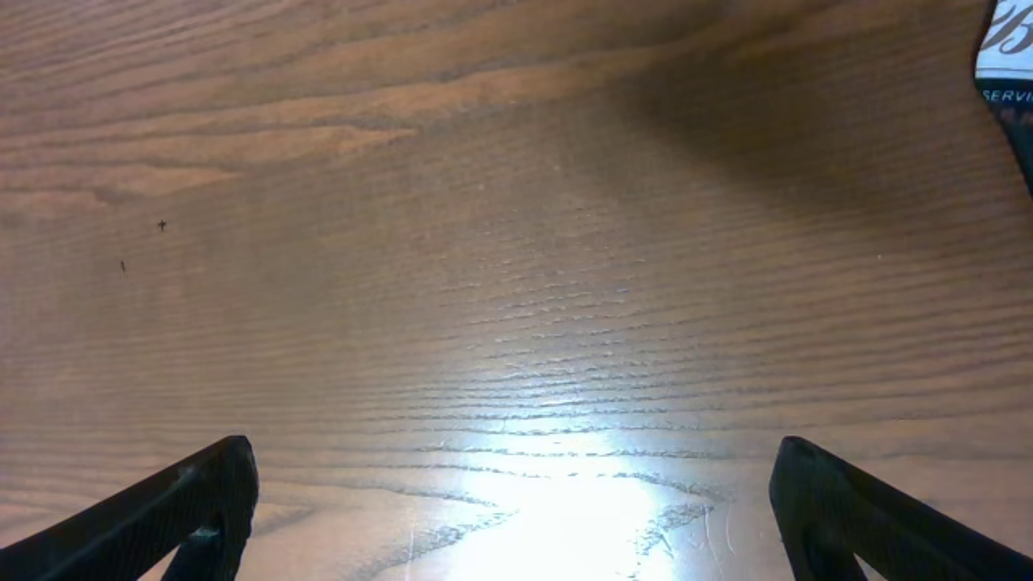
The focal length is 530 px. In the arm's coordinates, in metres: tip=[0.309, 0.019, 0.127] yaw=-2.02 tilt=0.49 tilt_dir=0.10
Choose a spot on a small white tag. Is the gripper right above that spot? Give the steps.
Small white tag: at (1006, 49)
Spot straight below the gripper: (598, 363)
Gap right in the picture: about 0.140 m
Gap up in the picture: about 0.116 m
Picture right, in the arm's axes = (cos(yaw), sin(yaw)) = (cos(-2.02), sin(-2.02)) = (-0.434, -0.901)
Picture up, in the arm's axes = (-sin(yaw), cos(yaw)) = (0.901, -0.434)
Move = gap right * picture right + gap up * picture up = 0.140 * (-0.434, -0.901) + 0.116 * (0.901, -0.434) = (0.044, -0.176) m
New position = tip + move = (0.309, 0.019) + (0.044, -0.176) = (0.353, -0.157) m
Distance to move = sqrt(0.044^2 + (-0.176)^2) = 0.181 m
Lined up (within 0.02 m)? 0.181 >= 0.02, so no
